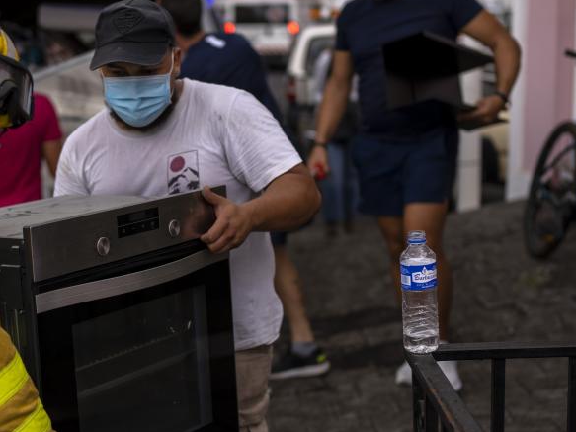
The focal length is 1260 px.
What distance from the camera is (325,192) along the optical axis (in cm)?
1018

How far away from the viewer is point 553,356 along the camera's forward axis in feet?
9.80

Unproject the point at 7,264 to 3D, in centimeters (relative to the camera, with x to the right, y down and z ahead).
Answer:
(-61, 10, 270)

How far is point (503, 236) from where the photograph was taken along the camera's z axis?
8958 mm

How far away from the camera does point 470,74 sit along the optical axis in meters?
10.1

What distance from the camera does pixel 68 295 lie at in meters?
2.72

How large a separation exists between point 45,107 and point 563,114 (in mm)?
5438

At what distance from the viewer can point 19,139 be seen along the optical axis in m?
5.44

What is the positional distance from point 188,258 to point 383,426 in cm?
265

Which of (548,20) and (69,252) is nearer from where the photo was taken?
(69,252)

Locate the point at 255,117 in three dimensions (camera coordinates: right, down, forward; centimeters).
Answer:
(-9, -28, 361)

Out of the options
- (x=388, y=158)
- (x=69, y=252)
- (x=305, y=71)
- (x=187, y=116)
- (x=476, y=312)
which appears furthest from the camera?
(x=305, y=71)

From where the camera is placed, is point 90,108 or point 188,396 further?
point 90,108

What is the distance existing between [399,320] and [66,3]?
2.97 m

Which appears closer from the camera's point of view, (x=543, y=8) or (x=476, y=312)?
(x=476, y=312)

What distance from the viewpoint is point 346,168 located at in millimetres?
10419

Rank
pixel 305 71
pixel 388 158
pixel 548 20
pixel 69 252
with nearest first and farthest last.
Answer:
pixel 69 252 → pixel 388 158 → pixel 548 20 → pixel 305 71

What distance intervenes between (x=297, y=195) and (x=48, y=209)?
2.33ft

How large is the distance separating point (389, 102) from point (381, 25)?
48cm

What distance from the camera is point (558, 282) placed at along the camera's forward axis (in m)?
7.58

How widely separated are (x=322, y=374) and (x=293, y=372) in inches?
6.0

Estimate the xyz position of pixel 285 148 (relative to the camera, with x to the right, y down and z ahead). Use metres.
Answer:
(-0.01, -0.19, 3.57)

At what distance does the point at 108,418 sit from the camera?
292cm
